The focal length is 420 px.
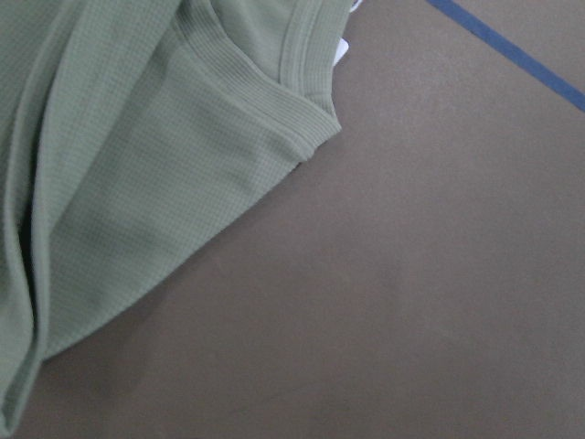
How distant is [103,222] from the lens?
17.8 cm

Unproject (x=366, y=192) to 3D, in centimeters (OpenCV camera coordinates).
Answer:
(3.6, -1.3, 21.0)

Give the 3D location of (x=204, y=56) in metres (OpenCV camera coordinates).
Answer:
(-0.041, -0.074, 0.194)

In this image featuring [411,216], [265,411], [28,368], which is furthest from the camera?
[411,216]

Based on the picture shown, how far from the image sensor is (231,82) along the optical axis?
0.20 metres

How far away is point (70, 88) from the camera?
0.571 ft

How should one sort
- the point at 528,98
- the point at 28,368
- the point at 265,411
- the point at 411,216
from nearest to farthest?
the point at 28,368 → the point at 265,411 → the point at 411,216 → the point at 528,98

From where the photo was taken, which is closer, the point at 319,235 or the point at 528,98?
the point at 319,235

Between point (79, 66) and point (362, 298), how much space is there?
161 mm

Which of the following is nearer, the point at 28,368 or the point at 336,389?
the point at 28,368

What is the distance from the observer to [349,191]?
0.21 metres

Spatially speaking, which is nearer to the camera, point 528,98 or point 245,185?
point 245,185

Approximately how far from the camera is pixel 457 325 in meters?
0.21

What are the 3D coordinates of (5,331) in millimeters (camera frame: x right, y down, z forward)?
(-111, 44, 162)

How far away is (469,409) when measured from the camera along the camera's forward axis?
208 mm

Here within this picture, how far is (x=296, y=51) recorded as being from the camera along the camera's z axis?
0.20 meters

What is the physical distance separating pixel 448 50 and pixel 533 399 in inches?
7.50

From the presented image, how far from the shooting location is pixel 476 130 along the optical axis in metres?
0.23

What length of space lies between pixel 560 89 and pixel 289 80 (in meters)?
0.16

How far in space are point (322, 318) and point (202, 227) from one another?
69 mm

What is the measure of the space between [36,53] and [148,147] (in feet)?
0.19

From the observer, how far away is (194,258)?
0.19 m

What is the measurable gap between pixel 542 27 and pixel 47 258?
0.29 meters
